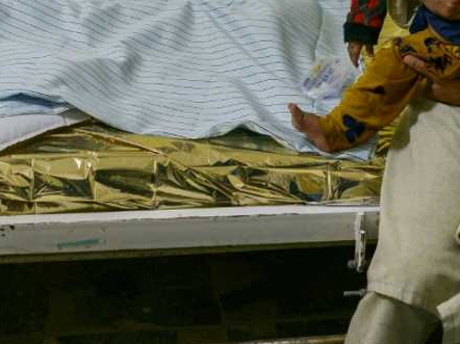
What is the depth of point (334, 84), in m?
1.970
